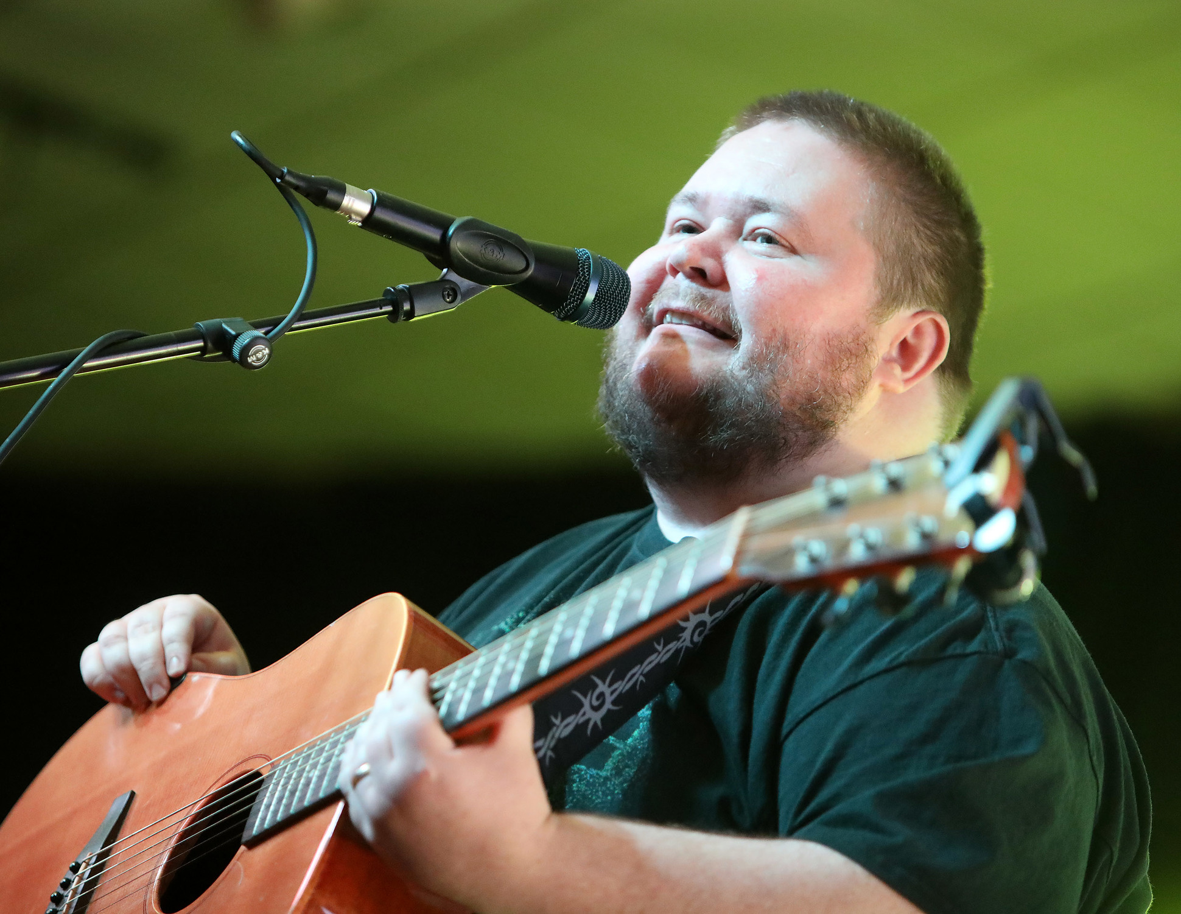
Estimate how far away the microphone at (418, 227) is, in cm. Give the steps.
Edges: (243, 150), (628, 280)
Actual span parallel to the image plane ≈ 25.6 cm
Span in pixels = √((628 - 243)² + (280 - 150)²) = 406 px
Focal length ≈ 4700 px
Distance = focal length · actual span / span in pixels = 4700 · 25.6 / 406 = 296.4 cm
